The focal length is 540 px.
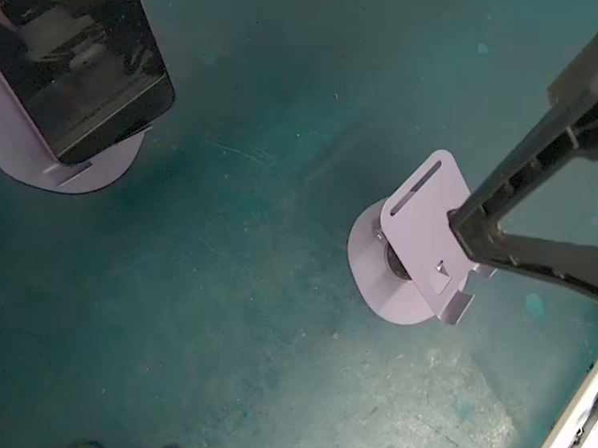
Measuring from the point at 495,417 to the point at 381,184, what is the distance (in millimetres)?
167

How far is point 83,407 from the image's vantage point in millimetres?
345

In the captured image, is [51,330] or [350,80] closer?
[51,330]

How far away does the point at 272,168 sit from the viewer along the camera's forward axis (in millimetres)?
379

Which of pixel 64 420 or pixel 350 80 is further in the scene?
pixel 350 80

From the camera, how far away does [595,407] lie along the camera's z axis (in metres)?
0.359

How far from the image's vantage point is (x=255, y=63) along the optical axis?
39.3 centimetres

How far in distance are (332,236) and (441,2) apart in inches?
8.00

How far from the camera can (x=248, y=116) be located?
1.263 ft

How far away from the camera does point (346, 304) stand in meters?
0.363

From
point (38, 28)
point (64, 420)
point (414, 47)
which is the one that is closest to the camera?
point (38, 28)

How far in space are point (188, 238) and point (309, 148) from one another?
0.309 feet

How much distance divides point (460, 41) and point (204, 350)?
0.918 ft

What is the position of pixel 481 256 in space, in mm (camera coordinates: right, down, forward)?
(54, 9, 154)

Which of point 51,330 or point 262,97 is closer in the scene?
point 51,330

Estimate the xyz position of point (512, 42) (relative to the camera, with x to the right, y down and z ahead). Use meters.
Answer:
(0.176, -0.141, 0.413)

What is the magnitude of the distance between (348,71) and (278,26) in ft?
0.192

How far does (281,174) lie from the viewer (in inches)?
14.90

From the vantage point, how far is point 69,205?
0.367m

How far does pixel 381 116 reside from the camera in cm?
39.2

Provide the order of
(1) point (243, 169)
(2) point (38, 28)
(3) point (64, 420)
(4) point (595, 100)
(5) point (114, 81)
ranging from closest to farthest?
(4) point (595, 100), (2) point (38, 28), (5) point (114, 81), (3) point (64, 420), (1) point (243, 169)

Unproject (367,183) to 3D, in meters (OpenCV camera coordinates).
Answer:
(0.050, -0.028, 0.381)

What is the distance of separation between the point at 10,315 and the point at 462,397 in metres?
0.270
